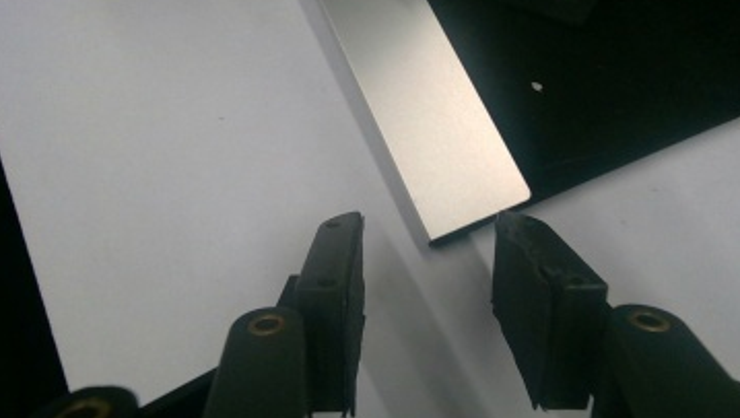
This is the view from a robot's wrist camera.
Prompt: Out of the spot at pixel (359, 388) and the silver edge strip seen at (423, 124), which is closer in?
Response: The spot at pixel (359, 388)

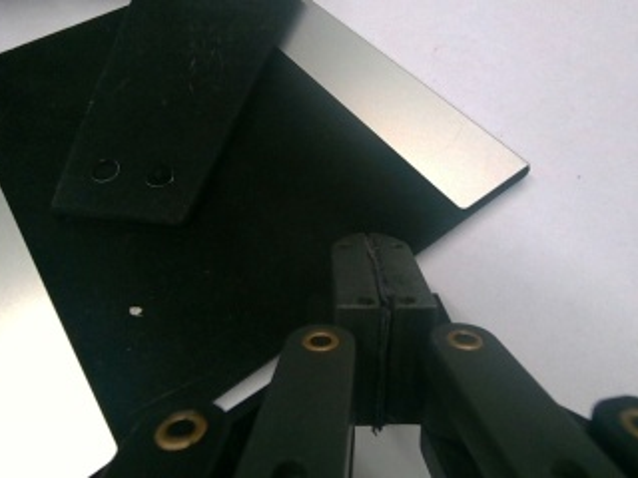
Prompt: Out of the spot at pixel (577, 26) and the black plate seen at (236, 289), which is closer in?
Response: The black plate seen at (236, 289)

